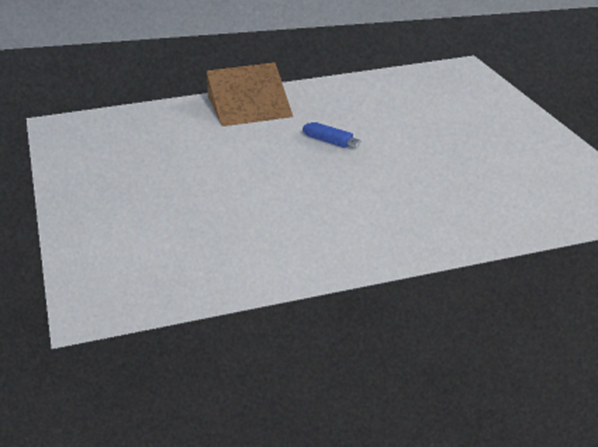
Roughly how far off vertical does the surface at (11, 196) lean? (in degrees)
About 90 deg.
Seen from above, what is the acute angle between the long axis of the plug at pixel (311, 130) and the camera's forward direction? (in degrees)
About 59 deg.
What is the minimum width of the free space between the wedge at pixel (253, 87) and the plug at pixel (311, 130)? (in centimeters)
About 2 centimetres.
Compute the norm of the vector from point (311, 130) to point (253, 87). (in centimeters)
About 7 centimetres.
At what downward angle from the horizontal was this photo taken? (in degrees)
About 35 deg.
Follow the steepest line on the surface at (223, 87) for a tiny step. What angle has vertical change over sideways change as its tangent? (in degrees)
About 24 deg.
